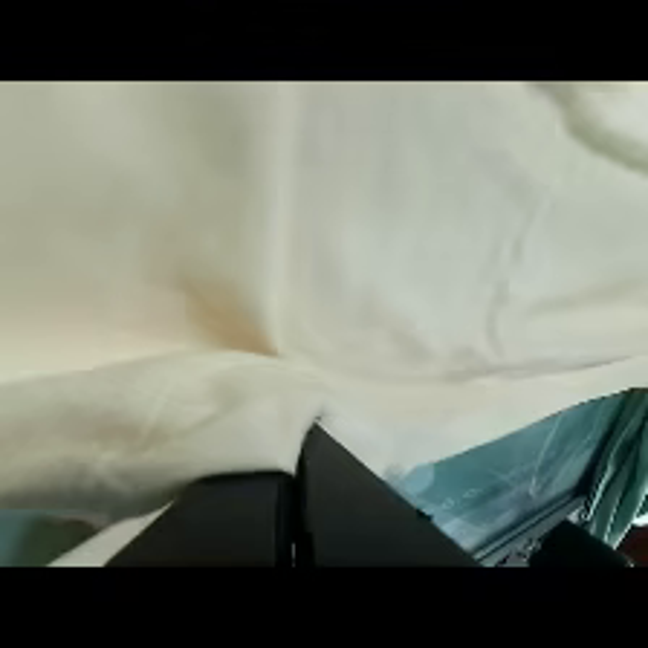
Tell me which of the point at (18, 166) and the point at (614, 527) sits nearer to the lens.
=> The point at (18, 166)
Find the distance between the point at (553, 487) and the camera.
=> 64.7 centimetres
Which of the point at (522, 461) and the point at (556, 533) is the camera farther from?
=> The point at (556, 533)
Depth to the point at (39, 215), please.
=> 15.8 centimetres
